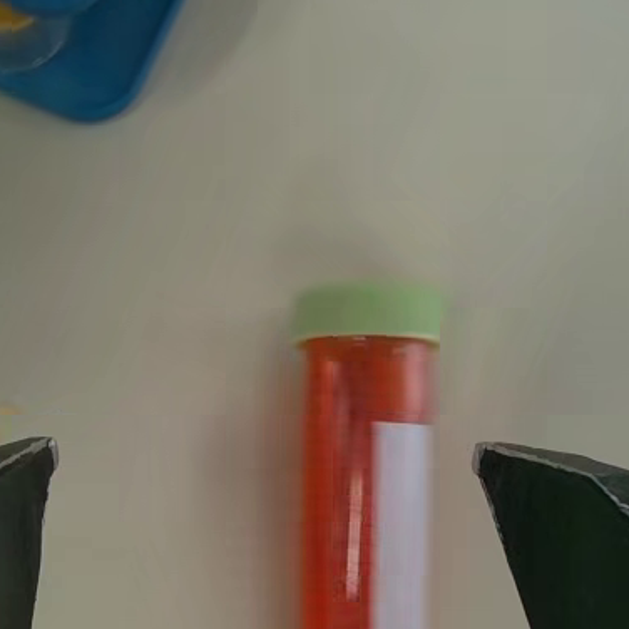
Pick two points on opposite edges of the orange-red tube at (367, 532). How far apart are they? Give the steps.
Real size: about 3.0 cm
Edge pixels: (301, 532), (429, 532)
Apparent size = 429 - 301 = 128 px
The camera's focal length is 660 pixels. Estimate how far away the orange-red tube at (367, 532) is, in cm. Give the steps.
Distance = focal length * real size / apparent size = 660 * 3.0 / 128 = 15.5 cm
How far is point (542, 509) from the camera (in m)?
0.09
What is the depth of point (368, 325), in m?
0.15
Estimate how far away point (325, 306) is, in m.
0.16
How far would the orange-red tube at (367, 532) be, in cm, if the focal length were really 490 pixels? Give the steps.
Distance = focal length * real size / apparent size = 490 * 3.0 / 128 = 11.5 cm
